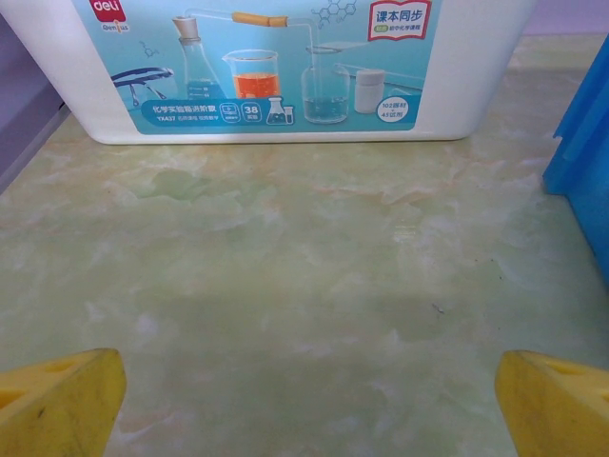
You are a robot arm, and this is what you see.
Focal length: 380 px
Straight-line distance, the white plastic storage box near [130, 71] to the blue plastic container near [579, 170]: 25.4 centimetres.
